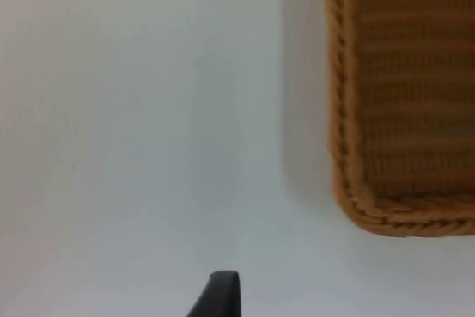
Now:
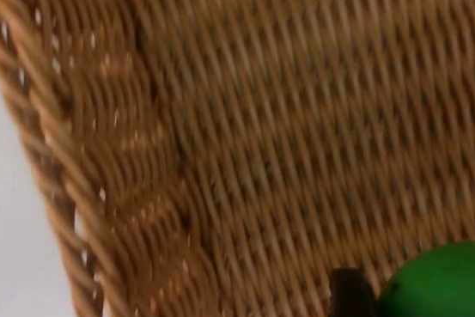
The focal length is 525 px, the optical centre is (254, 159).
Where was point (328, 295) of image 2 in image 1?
on the gripper
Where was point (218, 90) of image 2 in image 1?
[384, 16]
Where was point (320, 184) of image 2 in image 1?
[423, 72]
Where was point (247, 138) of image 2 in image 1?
[393, 41]
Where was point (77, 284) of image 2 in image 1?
[333, 47]
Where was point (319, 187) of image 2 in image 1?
[423, 73]
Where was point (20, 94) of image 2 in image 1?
out of view
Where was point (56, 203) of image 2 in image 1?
[334, 13]
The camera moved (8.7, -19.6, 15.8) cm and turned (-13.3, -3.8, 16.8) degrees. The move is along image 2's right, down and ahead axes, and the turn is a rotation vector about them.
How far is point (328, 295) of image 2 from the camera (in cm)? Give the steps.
Match in image 1: it moves with the camera, so can't triangulate
Depth ≈ 9.9 cm
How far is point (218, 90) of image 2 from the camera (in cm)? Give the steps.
Match in image 1: (384, 16)
Lens distortion: small
With the camera's turn undone = (384, 16) rotated by (13.3, 3.8, -16.8) degrees = (365, -171)
Shift in y = -171 - 90 = -261 px
Pixels from centre = -171 - 159 = -330 px
Depth = (focal length * move down - pixels from centre * move ahead) / shift = (525 * (-19.6) - (-330) * 15.8) / (-261) = (-10290 - (-5214)) / (-261) = -5076 / (-261) = 19.4 cm
